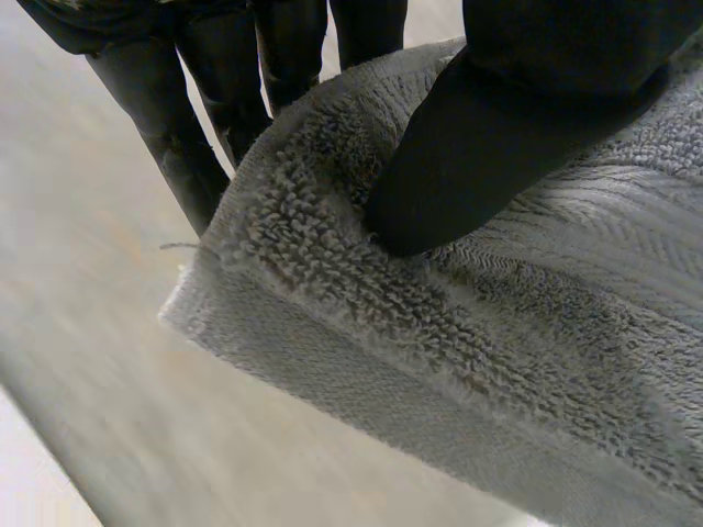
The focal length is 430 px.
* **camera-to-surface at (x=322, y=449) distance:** 52.9 cm
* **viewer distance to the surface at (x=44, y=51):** 56.4 cm
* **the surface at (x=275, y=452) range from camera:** 52.8 cm
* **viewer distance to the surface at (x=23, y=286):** 53.9 cm
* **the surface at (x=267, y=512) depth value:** 52.3 cm
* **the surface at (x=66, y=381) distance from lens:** 53.1 cm
